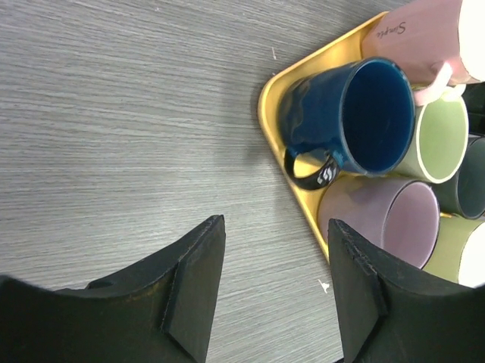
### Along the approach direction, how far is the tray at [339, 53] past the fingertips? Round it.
roughly 9 in

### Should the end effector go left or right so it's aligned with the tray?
right

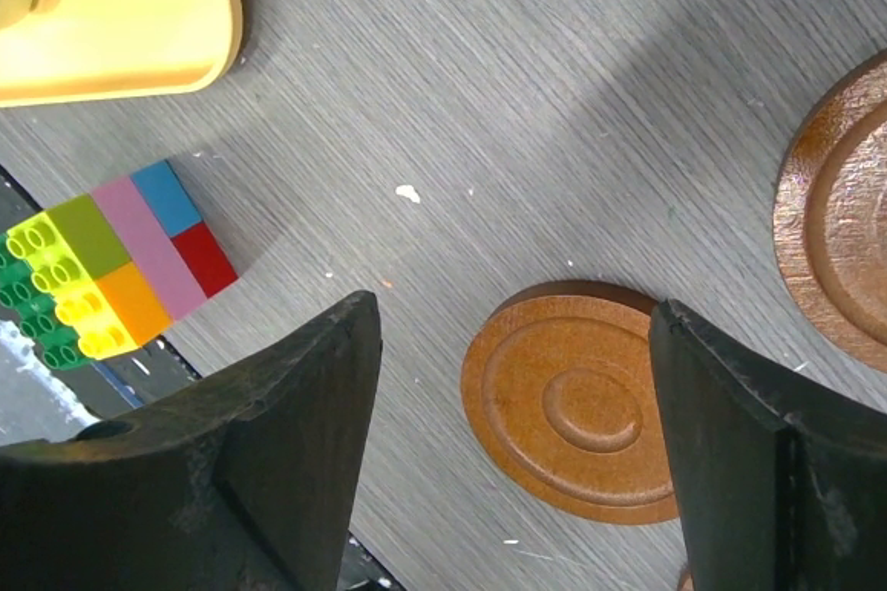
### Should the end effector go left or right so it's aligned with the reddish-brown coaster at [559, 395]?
right

